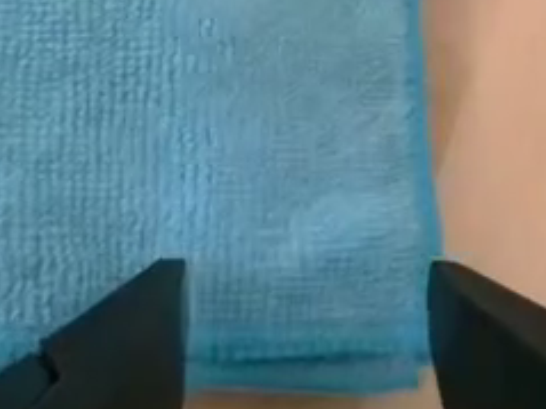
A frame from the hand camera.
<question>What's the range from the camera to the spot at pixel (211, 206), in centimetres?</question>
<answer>12.7 centimetres.</answer>
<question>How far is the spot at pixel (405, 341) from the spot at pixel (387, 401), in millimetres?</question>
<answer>13 millimetres.</answer>
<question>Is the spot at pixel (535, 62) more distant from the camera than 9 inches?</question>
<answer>No.</answer>
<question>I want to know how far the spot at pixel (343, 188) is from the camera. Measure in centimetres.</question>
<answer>13.6 centimetres.</answer>
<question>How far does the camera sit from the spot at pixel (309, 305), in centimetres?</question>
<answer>13.0 centimetres.</answer>
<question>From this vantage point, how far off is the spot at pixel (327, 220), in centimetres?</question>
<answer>13.4 centimetres.</answer>
